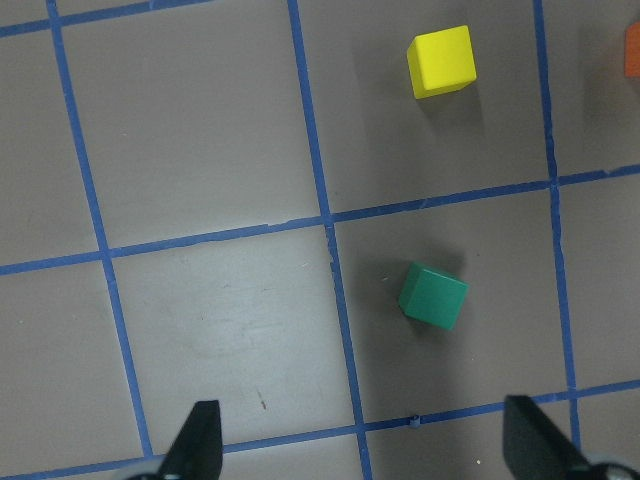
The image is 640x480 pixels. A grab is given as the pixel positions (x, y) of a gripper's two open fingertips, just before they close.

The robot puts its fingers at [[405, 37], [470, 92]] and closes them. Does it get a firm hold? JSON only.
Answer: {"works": true}

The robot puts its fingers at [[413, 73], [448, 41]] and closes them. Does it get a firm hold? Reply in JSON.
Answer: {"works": false, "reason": "too_narrow"}

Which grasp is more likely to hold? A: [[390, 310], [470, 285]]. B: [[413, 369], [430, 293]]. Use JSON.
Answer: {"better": "A", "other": "finger_hits_object"}

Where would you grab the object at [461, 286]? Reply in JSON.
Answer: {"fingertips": [[388, 282], [469, 300]]}

